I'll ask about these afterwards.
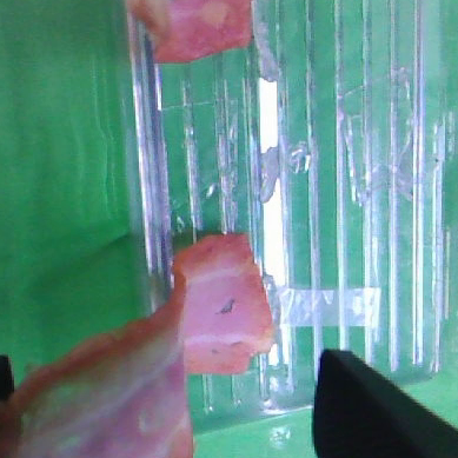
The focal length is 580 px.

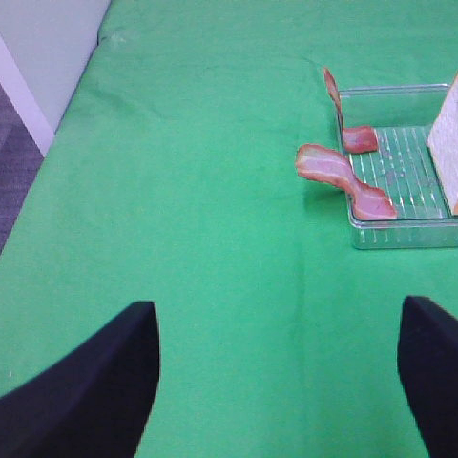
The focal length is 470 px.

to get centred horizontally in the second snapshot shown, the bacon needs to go left.
